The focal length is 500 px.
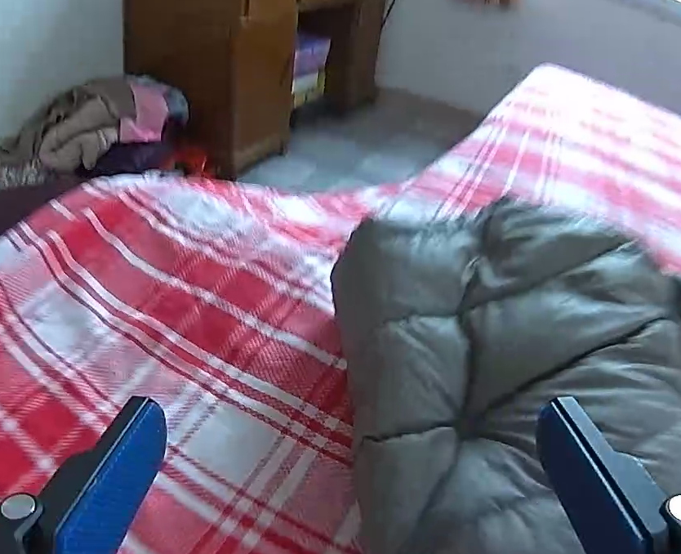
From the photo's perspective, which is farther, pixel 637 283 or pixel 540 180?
pixel 540 180

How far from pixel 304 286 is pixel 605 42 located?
83.00 inches

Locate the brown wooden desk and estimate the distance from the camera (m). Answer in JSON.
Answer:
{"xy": [247, 51], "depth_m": 1.424}

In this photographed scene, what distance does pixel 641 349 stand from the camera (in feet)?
0.687

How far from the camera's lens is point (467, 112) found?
2.272 metres

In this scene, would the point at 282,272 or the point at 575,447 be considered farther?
the point at 282,272

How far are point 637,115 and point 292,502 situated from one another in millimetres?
1222

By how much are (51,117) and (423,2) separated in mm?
1685

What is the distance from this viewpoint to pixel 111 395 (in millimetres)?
273

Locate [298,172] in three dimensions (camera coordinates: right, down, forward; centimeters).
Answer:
(-14.9, -36.8, 175.5)

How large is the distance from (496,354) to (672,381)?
9.1 cm

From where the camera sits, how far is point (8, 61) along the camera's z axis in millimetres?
1190

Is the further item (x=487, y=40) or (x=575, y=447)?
(x=487, y=40)

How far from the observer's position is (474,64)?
2.129 metres

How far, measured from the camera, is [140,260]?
36.8 centimetres

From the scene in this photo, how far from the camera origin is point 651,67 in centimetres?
173.6

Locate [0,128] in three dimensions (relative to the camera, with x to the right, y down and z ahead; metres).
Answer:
(-1.072, -0.456, 1.267)

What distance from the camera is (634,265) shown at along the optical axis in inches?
10.20
